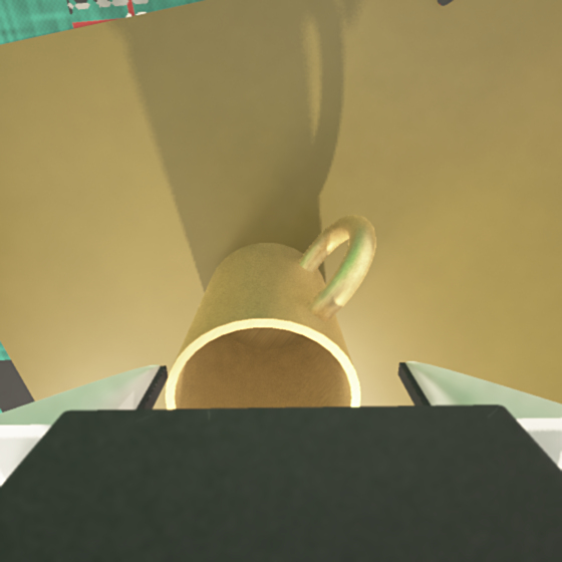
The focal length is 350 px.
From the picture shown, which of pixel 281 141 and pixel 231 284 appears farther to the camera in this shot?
pixel 281 141

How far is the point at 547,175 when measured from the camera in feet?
0.59

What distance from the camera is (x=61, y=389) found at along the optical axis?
0.23 m

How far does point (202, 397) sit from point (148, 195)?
10.6 centimetres

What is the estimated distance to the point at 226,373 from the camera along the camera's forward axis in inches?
7.06

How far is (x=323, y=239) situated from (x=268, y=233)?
38 mm

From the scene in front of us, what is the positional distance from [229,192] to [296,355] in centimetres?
9.8

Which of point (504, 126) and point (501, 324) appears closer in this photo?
point (504, 126)

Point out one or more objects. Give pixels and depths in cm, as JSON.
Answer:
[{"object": "mug", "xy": [273, 353], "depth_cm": 20.9}]

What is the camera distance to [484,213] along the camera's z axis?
18.8 cm

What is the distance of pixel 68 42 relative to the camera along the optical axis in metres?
0.15

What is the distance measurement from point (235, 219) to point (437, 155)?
0.355ft

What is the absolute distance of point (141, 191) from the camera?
0.590 ft

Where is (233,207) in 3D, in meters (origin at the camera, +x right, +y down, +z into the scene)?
(-0.025, -0.039, 0.184)

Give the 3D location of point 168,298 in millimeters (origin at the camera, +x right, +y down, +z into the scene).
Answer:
(-66, 10, 204)

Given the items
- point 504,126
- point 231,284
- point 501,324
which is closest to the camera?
point 231,284

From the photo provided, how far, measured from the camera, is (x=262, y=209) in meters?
0.18

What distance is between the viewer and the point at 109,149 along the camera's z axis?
0.17m
